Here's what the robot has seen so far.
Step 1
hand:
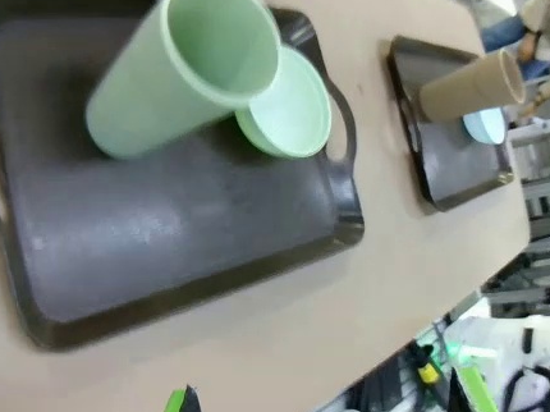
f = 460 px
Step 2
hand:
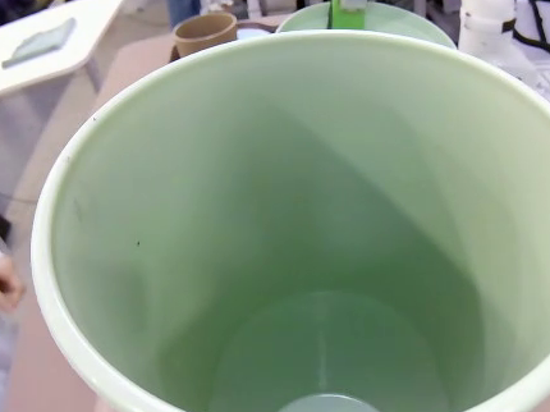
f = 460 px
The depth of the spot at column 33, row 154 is 93 inches.
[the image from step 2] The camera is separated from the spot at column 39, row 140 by 96 inches.
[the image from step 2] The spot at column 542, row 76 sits 39 inches from the camera.
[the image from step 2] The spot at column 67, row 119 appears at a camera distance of 101 inches.
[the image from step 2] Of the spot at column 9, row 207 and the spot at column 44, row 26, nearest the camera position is the spot at column 44, row 26.
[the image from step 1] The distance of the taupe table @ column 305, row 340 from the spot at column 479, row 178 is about 21 inches.
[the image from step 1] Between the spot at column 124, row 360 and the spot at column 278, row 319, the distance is 7 inches.
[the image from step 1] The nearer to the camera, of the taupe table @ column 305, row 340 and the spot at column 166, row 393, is the spot at column 166, row 393.
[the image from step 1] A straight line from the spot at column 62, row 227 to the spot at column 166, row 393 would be 7 inches long.
